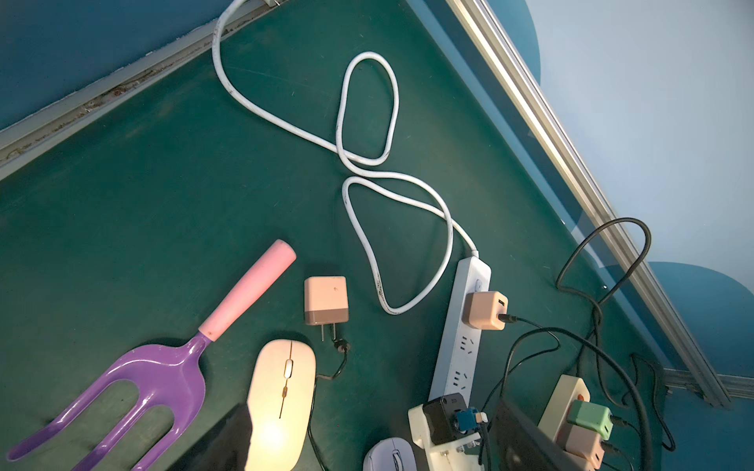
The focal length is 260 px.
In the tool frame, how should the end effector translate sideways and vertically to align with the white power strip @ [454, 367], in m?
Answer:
0.099 to the right, 0.168 down
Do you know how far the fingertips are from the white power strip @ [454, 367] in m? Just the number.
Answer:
0.256
